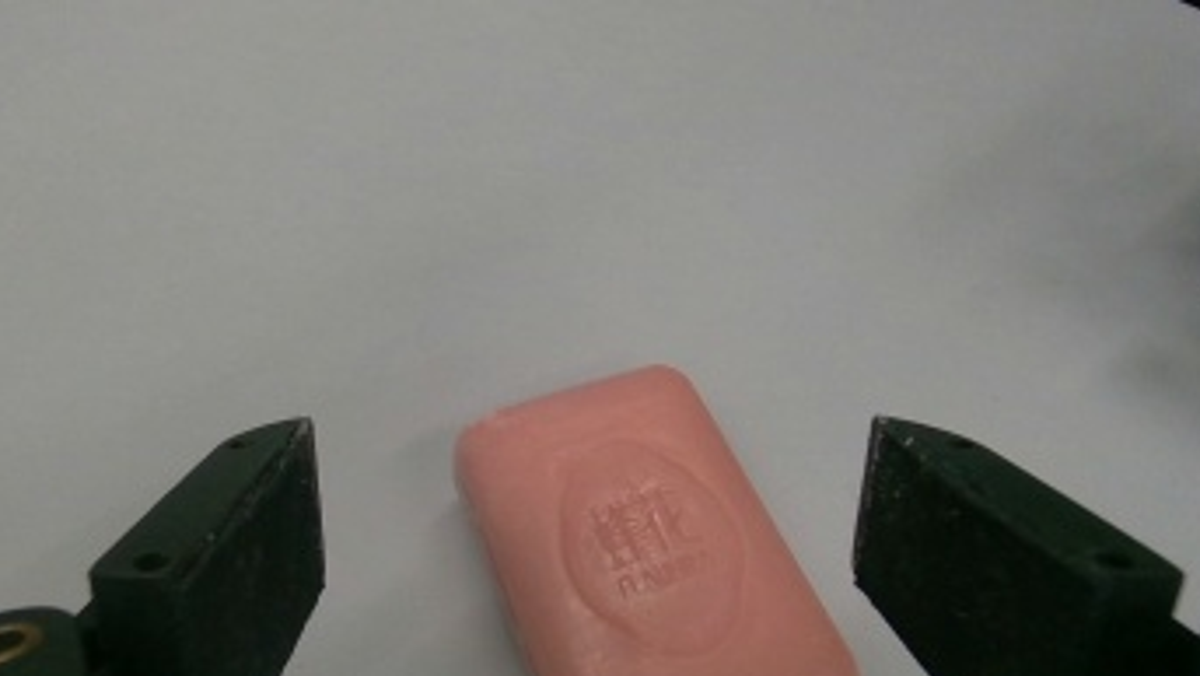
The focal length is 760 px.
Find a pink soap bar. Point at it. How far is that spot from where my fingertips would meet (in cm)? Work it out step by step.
Where the fingertips would meet: at (575, 471), depth ≈ 11.4 cm
Pink soap bar: at (687, 656), depth ≈ 12.7 cm
Forward = object depth - fingertip depth = 12.7 - 11.4 = 1.3 cm
Right of the fingertips ≈ 2.0 cm
Down from the fingertips ≈ 3.2 cm
Straight-line distance = √(forward² + right² + down²) = √(1.3² + 2.0² + 3.2²) = 4.0 cm
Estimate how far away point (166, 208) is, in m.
0.217
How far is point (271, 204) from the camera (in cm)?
21.9
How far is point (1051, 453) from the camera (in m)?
0.183
